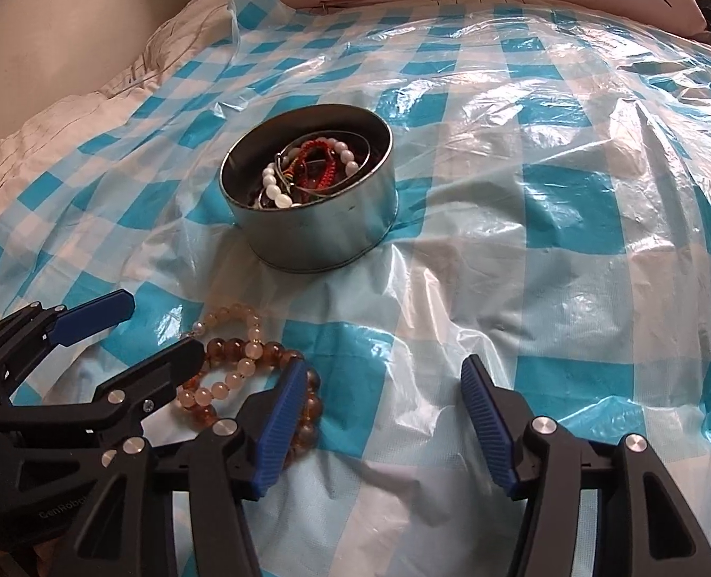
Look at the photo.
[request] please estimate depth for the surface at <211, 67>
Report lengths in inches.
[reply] Roughly 16.7 in
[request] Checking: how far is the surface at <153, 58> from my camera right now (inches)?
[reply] Roughly 20.2 in
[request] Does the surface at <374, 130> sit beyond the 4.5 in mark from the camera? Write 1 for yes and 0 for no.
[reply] 1
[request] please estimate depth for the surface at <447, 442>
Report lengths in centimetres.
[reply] Roughly 10.1 cm
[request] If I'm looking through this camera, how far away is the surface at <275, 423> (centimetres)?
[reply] Roughly 8.1 cm
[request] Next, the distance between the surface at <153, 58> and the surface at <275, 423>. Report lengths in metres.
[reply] Roughly 0.852 m
